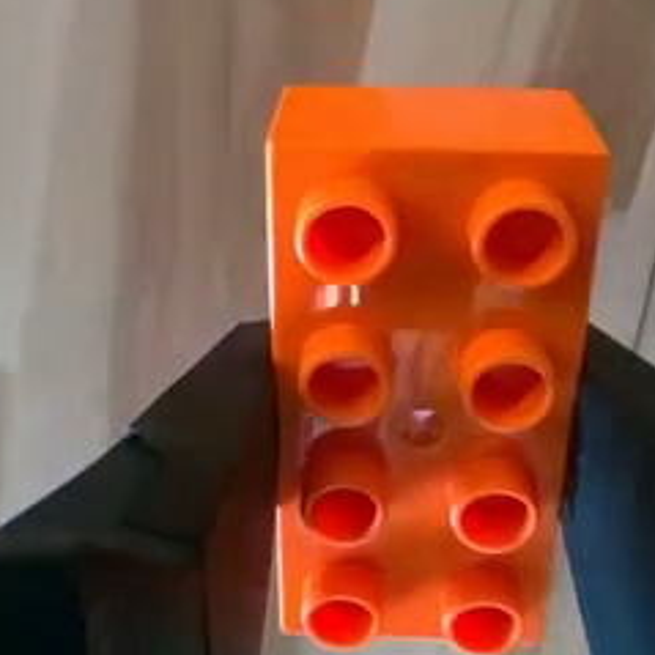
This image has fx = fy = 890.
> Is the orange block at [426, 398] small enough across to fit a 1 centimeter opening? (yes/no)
no
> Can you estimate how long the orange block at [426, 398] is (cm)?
6.2
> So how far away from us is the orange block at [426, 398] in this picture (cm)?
8.9
